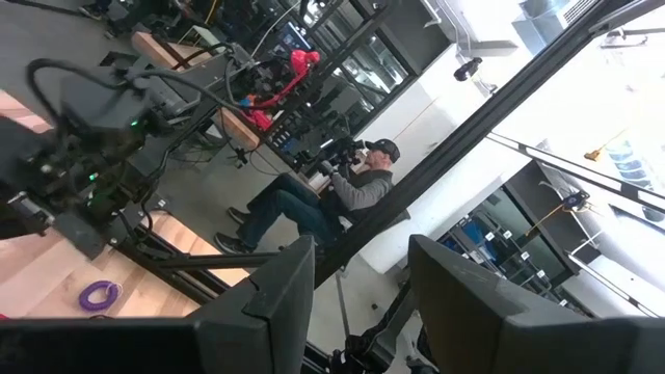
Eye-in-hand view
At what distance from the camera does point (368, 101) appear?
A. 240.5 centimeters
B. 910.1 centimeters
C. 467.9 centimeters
C. 467.9 centimeters
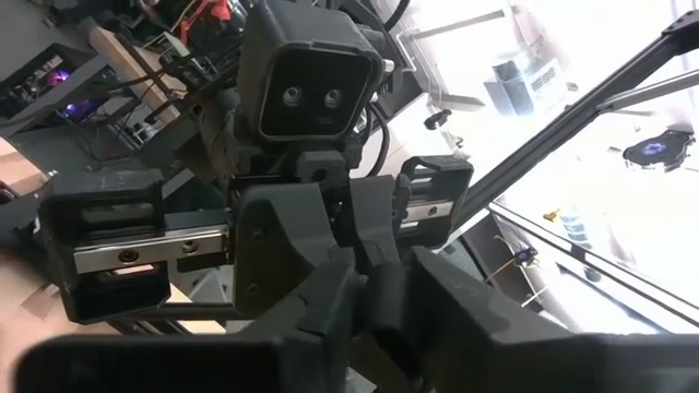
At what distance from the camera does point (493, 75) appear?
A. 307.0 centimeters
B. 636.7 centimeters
A. 307.0 centimeters
